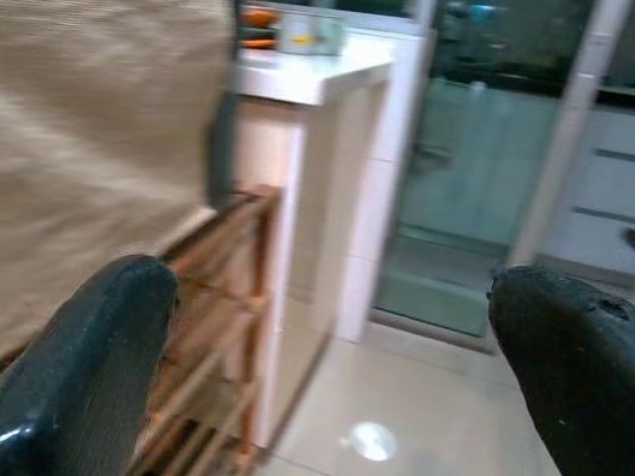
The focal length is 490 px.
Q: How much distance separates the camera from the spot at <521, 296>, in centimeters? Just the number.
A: 9.0
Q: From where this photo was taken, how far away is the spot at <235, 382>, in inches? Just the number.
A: 31.2
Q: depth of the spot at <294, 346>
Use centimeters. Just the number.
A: 91.9
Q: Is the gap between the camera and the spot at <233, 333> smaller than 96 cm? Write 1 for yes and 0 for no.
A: 1
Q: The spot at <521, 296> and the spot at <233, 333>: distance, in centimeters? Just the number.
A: 65.1
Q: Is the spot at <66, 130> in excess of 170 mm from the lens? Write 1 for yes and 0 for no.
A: 1
